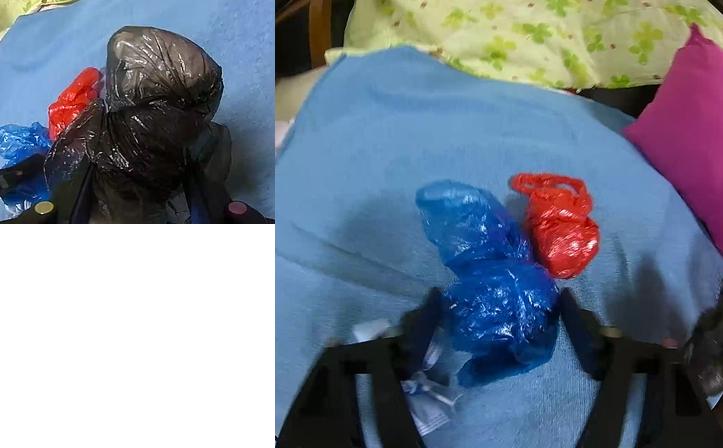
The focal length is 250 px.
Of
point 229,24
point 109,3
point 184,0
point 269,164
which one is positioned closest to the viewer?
point 269,164

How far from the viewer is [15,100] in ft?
1.746

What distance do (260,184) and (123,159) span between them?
0.345 feet

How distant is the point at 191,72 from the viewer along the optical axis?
100mm

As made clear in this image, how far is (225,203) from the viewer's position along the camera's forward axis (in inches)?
3.20

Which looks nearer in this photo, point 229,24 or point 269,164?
point 269,164

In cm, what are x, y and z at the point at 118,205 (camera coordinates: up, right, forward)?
(-4.0, -0.8, 10.2)

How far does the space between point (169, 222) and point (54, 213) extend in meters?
0.061

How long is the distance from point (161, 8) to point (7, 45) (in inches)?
18.78

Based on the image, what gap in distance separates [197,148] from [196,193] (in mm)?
22

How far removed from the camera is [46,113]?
1.291 feet

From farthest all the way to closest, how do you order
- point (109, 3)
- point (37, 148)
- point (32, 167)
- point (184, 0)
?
point (109, 3)
point (184, 0)
point (37, 148)
point (32, 167)

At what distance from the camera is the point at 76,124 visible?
124 mm

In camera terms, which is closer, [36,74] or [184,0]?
[184,0]

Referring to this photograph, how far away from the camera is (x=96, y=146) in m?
0.109

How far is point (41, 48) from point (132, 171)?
53.3 centimetres

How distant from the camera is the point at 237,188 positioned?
15.8 centimetres

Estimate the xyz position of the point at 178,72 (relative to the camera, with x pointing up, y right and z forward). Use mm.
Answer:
(16, 16, 100)

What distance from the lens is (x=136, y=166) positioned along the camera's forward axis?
9.9 cm

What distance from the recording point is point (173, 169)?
3.99 inches

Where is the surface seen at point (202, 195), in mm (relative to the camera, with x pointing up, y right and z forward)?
(-31, 23, 87)

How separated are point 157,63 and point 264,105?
0.386 feet

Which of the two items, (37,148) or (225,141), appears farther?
(37,148)
